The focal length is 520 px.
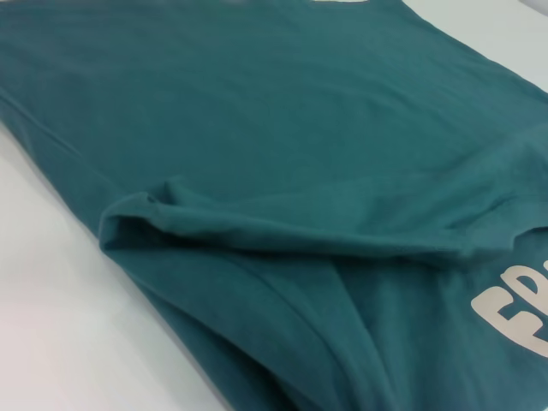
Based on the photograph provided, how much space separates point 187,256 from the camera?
256 mm

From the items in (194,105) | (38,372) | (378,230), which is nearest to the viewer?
(38,372)

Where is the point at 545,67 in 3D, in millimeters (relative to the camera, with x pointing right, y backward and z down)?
(337, -642, -173)

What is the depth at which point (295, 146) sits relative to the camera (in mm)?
363

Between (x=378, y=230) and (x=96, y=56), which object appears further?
(x=96, y=56)

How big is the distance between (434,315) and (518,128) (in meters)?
0.272

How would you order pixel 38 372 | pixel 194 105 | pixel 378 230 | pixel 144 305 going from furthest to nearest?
pixel 194 105
pixel 378 230
pixel 144 305
pixel 38 372

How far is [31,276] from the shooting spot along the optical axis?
234 millimetres

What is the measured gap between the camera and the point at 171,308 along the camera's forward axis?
0.237 meters

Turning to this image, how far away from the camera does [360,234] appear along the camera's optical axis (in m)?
0.307

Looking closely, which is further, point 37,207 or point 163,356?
point 37,207

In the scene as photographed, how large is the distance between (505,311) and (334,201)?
0.372 ft

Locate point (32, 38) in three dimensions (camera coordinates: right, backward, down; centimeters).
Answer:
(-17.0, -38.2, -12.3)

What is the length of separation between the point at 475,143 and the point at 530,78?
234mm

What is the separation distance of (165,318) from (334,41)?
14.64 inches

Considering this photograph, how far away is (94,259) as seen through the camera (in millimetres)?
250

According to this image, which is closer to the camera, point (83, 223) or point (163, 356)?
point (163, 356)

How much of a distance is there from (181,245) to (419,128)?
0.807ft

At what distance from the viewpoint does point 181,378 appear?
0.706ft

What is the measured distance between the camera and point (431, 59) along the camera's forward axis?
0.548 metres

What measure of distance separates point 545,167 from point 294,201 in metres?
0.228

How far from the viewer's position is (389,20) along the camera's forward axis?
1.996 ft

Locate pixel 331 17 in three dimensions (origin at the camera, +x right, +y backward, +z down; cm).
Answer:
(6.9, -56.8, -20.7)
